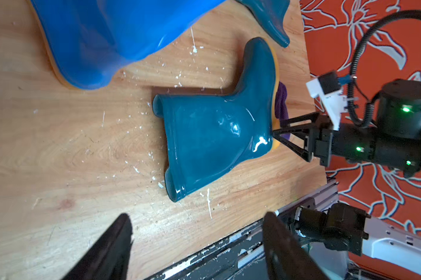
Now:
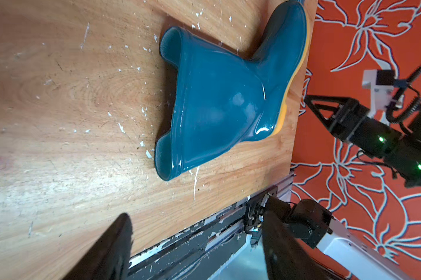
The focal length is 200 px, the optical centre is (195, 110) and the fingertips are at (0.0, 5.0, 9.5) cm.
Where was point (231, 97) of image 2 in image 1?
[217, 126]
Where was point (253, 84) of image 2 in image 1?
[237, 111]
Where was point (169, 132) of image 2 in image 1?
[169, 166]
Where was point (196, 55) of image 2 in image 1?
[175, 107]
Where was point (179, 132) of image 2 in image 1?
[176, 164]
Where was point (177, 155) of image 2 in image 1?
[179, 182]
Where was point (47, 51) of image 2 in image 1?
[84, 134]
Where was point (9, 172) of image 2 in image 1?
[73, 208]
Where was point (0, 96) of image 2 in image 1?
[64, 165]
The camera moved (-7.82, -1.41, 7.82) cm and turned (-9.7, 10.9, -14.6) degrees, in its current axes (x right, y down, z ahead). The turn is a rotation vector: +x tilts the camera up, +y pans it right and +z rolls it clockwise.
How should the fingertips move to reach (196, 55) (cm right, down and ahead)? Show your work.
Same point in image 1: (175, 107)
Lens distortion: small
Without the rotation = (175, 107) rotated by (9.7, -10.9, 14.6) degrees = (141, 62)
Parallax in x = 141 - 196 = -55 px
Pixels from centre = 141 - 195 = -54 px
Depth = (focal length * move right - pixels from centre * move ahead) / parallax = (200 * (-7.82) - (-54) * 7.82) / (-55) = (-1564 - (-422.28)) / (-55) = -1141.72 / (-55) = 20.8 cm
Right of the camera ~ 0.1 cm
Down from the camera ~ -5.4 cm
From the fingertips = (right, down, depth) - fingertips = (0.1, -5.4, 20.8) - (0.0, 5.0, 9.5) = (0.1, -10.4, 11.3) cm
Between the fingers? no
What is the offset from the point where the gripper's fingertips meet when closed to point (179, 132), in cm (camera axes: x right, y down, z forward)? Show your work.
Same point in image 1: (176, 164)
Lens distortion: small
Without the rotation = (176, 164) rotated by (9.7, -10.9, 14.6) degrees = (129, 119)
Parallax in x = 129 - 179 = -50 px
Pixels from centre = 129 - 195 = -66 px
Depth = (focal length * move right - pixels from centre * move ahead) / parallax = (200 * (-7.82) - (-66) * 7.82) / (-50) = (-1564 - (-516.12)) / (-50) = -1047.88 / (-50) = 21.0 cm
Right of the camera = (x - centre x) * depth / focal length = (179 - 195) * 21.0 / 200 = -1.7 cm
Down from the camera = (y - centre y) * depth / focal length = (132 - 110) * 21.0 / 200 = 2.3 cm
From the fingertips = (right, down, depth) - fingertips = (-1.7, 2.3, 21.0) - (0.0, 5.0, 9.5) = (-1.7, -2.7, 11.5) cm
Between the fingers? no
